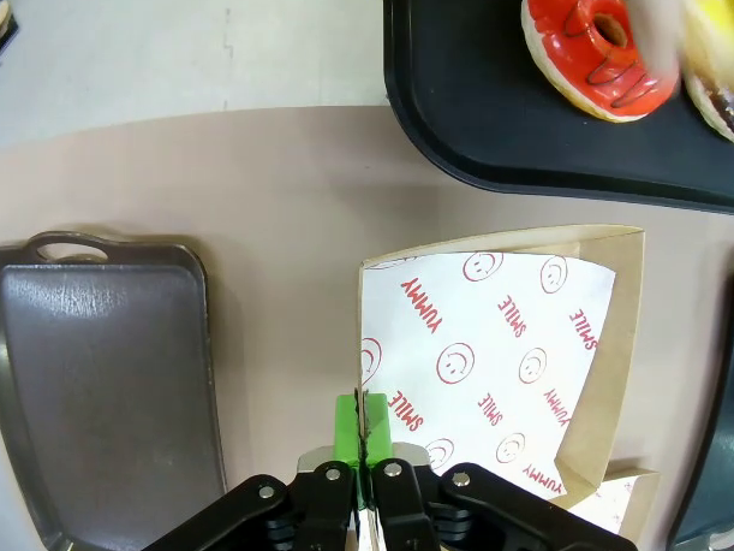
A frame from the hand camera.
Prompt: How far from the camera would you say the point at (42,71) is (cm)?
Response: Estimated at 31.6 cm.

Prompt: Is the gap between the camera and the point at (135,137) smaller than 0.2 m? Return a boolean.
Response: false

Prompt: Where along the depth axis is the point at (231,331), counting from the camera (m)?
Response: Its depth is about 0.341 m.

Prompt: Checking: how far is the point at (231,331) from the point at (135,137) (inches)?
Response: That's roughly 7.3 in.

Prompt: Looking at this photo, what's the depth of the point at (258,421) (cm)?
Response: About 35.1 cm from the camera.

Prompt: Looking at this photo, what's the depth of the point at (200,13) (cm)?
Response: I'd estimate 31.0 cm.

